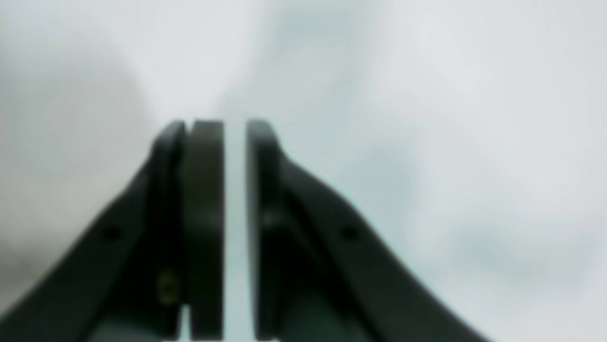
z offset the spot at (446, 36) from the spot at (80, 112) = 2.8 cm.
distance the spot at (379, 33) to the spot at (464, 265) = 8.9 cm.
est. distance the spot at (480, 230) to the spot at (446, 36) = 7.2 cm.
